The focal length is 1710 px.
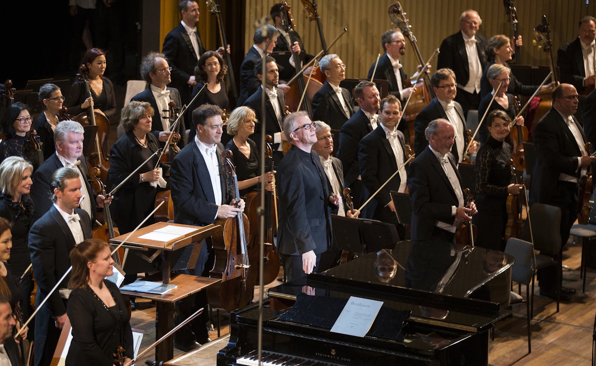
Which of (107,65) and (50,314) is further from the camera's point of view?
(107,65)

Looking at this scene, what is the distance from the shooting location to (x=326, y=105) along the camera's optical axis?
1331 centimetres

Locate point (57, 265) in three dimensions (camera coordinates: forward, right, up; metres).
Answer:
(7.93, -1.12, -0.39)

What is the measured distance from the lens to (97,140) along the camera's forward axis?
39.9 ft

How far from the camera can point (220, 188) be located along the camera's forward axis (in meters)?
9.79

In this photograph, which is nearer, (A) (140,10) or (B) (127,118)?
(B) (127,118)

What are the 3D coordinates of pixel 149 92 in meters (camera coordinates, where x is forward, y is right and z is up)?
(12.20, -1.06, 0.65)

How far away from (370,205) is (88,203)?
2750mm

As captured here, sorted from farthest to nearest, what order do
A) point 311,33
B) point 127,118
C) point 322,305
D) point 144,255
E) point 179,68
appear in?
point 311,33
point 179,68
point 127,118
point 144,255
point 322,305

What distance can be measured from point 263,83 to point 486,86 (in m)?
10.6

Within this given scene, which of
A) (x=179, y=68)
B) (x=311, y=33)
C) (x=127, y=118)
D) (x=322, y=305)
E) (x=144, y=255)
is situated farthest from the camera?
(x=311, y=33)

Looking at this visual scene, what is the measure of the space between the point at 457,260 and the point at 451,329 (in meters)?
1.69

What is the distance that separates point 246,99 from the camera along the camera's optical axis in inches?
533

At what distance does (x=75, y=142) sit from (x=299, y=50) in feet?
19.1

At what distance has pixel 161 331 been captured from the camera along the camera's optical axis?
8.46 meters

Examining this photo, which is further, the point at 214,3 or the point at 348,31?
the point at 348,31

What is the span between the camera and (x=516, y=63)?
1783cm

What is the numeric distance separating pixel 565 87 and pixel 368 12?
7648 mm

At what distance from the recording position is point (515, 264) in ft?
34.2

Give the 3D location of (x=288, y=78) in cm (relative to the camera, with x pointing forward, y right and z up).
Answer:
(1521, -8, 93)

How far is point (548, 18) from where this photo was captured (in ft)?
68.0

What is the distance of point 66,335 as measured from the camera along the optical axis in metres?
7.24

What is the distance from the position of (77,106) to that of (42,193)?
3251mm
